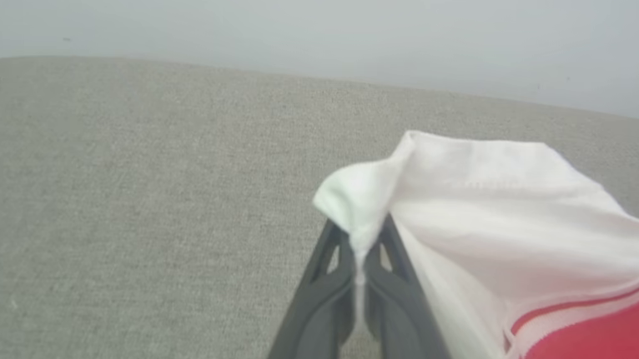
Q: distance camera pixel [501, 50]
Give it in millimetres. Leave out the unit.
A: 529
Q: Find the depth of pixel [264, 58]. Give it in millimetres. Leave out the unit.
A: 566
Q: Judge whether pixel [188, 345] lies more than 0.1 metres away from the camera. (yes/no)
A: yes
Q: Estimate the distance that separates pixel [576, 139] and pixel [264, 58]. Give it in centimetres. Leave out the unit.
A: 39.7
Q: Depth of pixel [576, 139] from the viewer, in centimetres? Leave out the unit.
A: 34.4
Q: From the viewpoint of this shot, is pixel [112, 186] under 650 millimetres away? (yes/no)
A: yes
